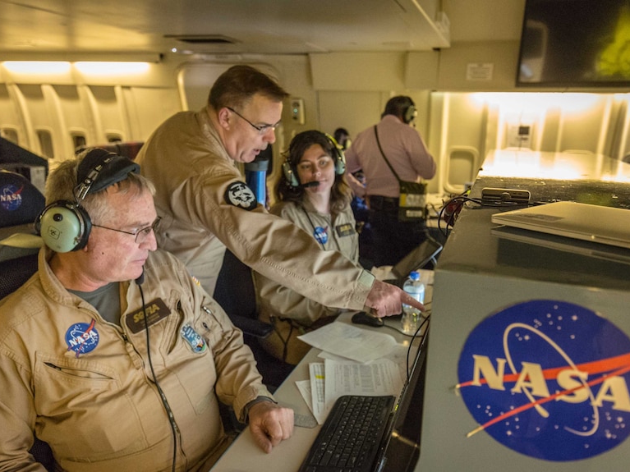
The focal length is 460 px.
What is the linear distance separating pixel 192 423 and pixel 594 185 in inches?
52.4

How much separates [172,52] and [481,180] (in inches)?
173

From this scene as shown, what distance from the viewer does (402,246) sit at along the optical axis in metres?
3.53

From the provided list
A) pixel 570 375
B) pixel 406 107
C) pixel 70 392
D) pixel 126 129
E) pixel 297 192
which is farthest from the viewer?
pixel 126 129

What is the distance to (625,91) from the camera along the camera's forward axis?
3.41 m

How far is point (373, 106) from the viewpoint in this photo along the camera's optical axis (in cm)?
451

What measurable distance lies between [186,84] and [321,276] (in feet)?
14.1

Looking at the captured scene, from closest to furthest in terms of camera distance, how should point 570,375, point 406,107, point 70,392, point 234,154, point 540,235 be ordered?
point 570,375, point 540,235, point 70,392, point 234,154, point 406,107

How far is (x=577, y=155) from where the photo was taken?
229cm

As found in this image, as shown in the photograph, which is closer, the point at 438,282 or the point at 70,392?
the point at 438,282

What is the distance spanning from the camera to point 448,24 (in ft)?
10.4

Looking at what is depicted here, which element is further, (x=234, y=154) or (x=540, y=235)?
(x=234, y=154)

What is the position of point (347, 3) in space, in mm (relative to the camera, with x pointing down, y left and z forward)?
(-1029, -146, 2050)

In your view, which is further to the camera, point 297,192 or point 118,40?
point 118,40

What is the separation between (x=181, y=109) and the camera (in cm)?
533

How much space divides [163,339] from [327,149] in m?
1.27

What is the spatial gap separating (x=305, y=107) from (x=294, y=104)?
0.12 metres

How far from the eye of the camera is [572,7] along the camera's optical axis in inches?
126

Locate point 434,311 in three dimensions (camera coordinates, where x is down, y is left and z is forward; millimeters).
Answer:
(98, -156, 601)

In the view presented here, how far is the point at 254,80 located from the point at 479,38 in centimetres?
271

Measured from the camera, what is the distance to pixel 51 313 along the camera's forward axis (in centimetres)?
118

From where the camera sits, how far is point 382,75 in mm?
4243

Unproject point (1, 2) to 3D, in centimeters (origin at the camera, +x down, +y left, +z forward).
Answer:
(-100, 135, 202)
